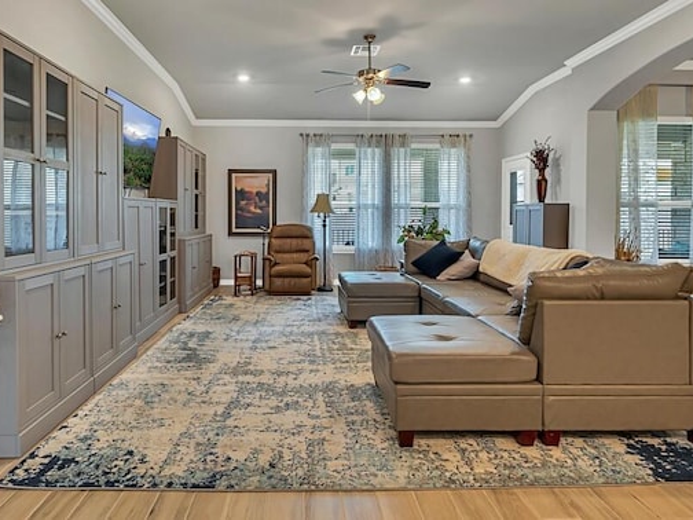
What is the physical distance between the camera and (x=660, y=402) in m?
2.98

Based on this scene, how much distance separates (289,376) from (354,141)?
5.94 metres

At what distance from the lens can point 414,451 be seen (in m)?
2.85

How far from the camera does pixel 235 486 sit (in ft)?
8.01

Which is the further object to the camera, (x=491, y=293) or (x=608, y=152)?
(x=608, y=152)

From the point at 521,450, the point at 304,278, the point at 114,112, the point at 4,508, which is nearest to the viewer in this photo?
the point at 4,508

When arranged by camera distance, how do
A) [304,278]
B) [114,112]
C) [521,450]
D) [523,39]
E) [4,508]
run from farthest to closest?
[304,278], [523,39], [114,112], [521,450], [4,508]

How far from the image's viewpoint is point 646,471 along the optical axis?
2695mm

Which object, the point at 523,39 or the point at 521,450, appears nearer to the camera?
the point at 521,450

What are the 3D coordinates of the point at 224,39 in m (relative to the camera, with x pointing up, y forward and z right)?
(2.28, 6.04, -1.26)

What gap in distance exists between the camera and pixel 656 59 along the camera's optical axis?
5.40m

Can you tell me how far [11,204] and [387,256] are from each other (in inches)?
277

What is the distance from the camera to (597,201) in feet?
21.5

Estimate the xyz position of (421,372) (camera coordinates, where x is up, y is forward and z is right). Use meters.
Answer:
(-0.54, 2.88, 0.36)

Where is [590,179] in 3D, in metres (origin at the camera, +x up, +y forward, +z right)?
(0.87, 6.59, 2.64)

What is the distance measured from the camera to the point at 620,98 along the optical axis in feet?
20.7

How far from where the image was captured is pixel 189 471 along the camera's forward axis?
2565mm

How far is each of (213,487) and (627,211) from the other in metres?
6.46

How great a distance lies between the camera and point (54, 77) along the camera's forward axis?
10.5ft

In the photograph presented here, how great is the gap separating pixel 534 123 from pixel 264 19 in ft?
14.1

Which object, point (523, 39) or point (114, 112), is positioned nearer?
point (114, 112)

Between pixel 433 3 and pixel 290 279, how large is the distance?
430 cm

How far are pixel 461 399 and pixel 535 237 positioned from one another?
4535 mm
